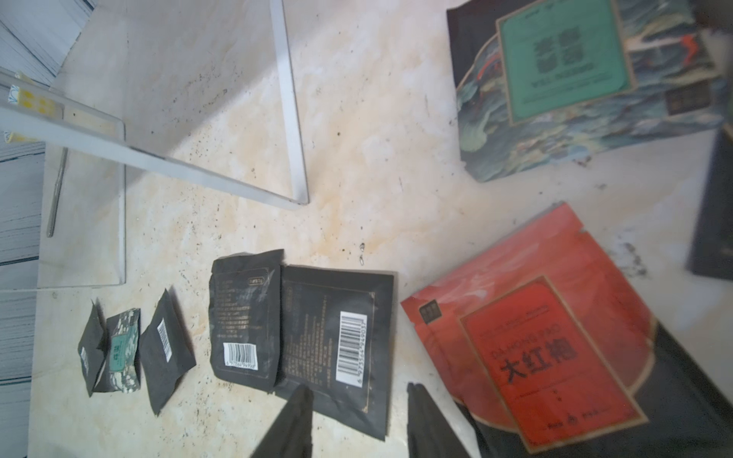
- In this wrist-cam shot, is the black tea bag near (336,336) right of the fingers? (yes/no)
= No.
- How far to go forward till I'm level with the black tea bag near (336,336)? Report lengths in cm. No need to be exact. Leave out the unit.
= 4
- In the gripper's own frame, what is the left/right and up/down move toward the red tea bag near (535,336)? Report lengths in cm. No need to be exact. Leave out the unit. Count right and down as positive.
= [+6, -2]
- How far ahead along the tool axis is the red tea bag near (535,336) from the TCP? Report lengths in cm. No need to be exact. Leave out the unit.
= 1
